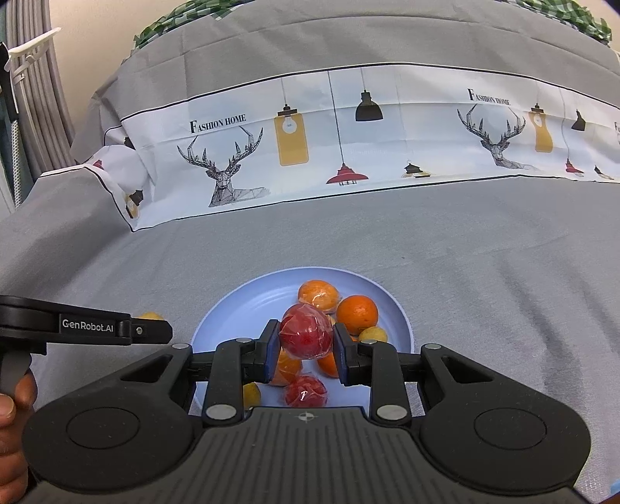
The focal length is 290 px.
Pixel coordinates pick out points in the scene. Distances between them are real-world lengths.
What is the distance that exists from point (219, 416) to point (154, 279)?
15.31 inches

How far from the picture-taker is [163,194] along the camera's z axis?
0.595 metres

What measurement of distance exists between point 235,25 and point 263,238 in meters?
0.506

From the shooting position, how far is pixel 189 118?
1.822 feet

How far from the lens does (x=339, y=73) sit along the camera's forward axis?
509mm

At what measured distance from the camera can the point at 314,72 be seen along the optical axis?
51.3 cm

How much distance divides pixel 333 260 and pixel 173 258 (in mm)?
252

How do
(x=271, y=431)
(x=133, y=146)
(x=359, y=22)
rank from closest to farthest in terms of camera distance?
(x=271, y=431) < (x=359, y=22) < (x=133, y=146)

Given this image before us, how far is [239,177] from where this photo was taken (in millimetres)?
587

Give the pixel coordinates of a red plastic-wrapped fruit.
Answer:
(306, 335)

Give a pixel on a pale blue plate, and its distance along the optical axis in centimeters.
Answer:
[233, 310], 29.8 centimeters

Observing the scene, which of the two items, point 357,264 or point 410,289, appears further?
point 357,264

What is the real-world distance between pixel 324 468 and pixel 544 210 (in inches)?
21.15

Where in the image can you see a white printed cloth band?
(349, 140)

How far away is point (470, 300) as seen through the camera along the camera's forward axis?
0.268 meters

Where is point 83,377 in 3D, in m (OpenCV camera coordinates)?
(-0.269, 0.141, 0.247)

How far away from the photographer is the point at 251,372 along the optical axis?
94 millimetres

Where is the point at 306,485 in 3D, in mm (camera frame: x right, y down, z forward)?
(0, 38, 37)

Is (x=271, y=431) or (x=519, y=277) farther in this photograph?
(x=519, y=277)

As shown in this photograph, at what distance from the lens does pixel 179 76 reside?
52.1 centimetres
